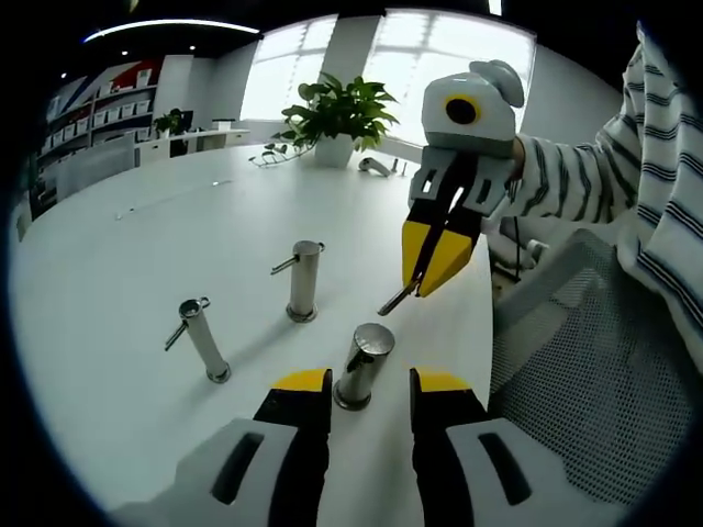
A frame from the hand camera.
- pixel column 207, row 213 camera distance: 11.7 inches
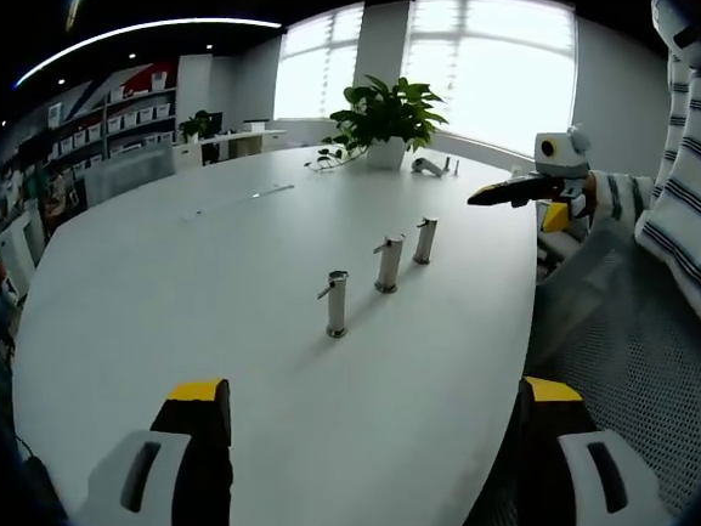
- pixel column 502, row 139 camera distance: 72.4 inches
